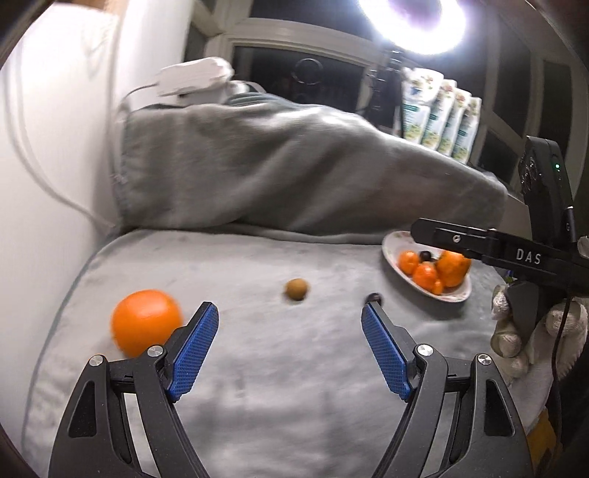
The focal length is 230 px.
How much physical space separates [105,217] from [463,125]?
873 millimetres

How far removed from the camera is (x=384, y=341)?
0.268 feet

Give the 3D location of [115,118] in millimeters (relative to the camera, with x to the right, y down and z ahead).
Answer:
(-284, -205, 241)

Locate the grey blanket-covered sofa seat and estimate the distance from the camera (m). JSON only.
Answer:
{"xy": [257, 367], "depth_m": 0.189}

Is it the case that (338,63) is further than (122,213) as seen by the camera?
Yes

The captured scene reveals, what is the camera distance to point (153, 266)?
0.267m

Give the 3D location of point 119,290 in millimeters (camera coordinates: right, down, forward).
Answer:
(-214, 58, 221)

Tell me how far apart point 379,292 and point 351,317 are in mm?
69

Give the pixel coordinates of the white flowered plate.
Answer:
(452, 295)

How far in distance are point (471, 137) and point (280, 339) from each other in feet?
2.286

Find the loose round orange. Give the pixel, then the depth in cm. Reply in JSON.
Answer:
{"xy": [145, 322], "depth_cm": 15.6}

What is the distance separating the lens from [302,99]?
0.924 meters

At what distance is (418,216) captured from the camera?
15.10 inches

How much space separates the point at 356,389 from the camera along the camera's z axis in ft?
0.584

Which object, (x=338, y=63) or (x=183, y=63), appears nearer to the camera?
(x=183, y=63)

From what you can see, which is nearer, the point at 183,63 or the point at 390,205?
the point at 183,63

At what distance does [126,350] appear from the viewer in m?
0.147

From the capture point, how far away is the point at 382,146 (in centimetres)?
30.1

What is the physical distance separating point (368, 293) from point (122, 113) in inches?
19.03

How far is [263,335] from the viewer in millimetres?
221
